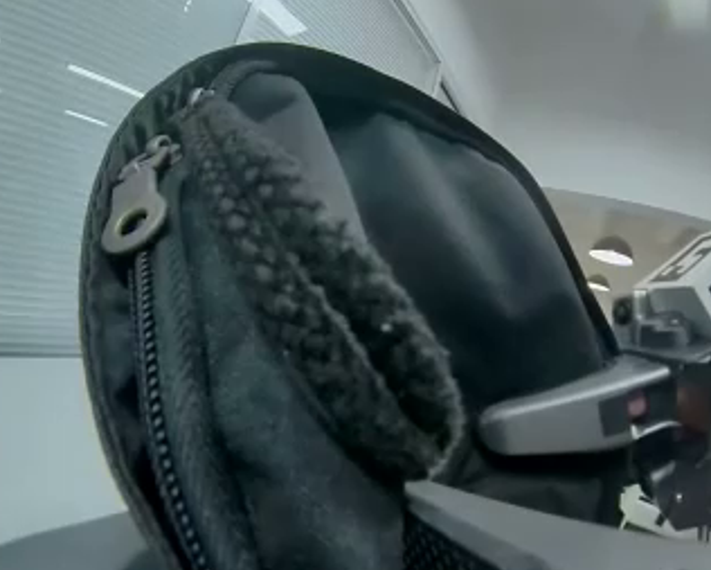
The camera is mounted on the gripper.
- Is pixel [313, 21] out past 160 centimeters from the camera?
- no
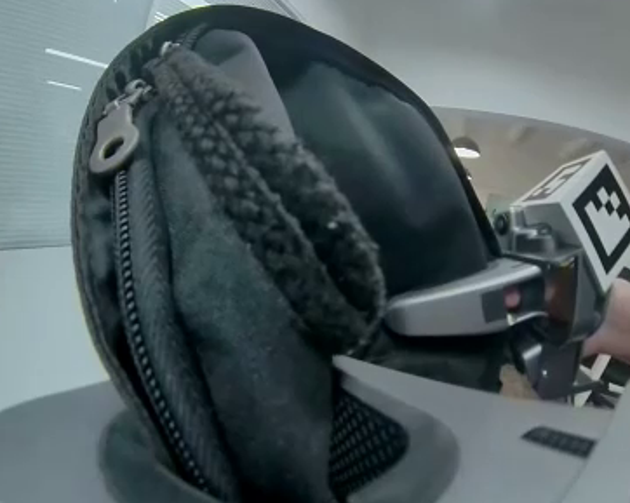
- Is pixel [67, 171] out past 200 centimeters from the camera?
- no
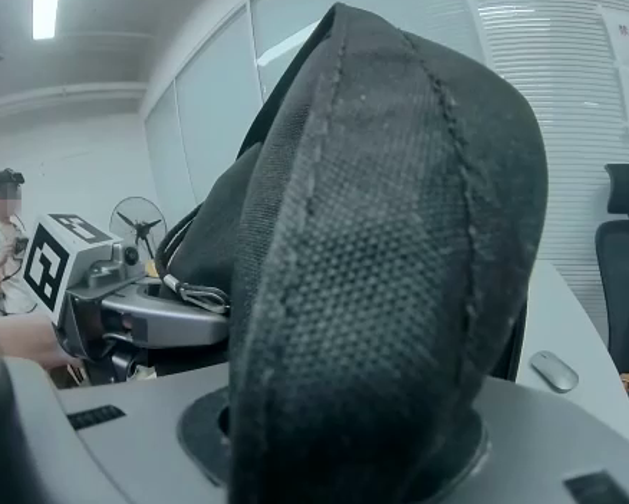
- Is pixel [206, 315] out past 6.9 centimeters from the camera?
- yes
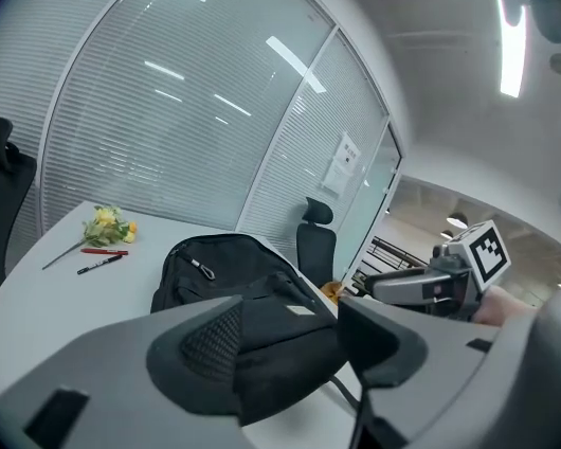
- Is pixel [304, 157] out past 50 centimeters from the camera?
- yes
